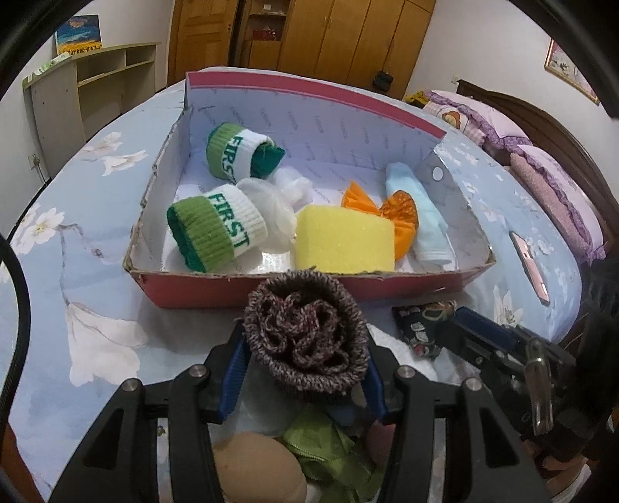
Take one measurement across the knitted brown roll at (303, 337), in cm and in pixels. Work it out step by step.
Real size ~ 4.3 cm
Edge pixels: (267, 368), (352, 297)
Apparent size = sqrt((352 - 267)**2 + (368 - 297)**2) = 111 px
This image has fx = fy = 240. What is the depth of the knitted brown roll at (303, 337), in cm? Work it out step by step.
Depth = focal length * real size / apparent size = 240 * 4.3 / 111 = 9.3 cm
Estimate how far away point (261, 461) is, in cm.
7.5
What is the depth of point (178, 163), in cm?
17.5
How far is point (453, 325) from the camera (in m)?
0.125
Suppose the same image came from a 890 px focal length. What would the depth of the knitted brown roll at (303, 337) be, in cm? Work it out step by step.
Depth = focal length * real size / apparent size = 890 * 4.3 / 111 = 34.5 cm
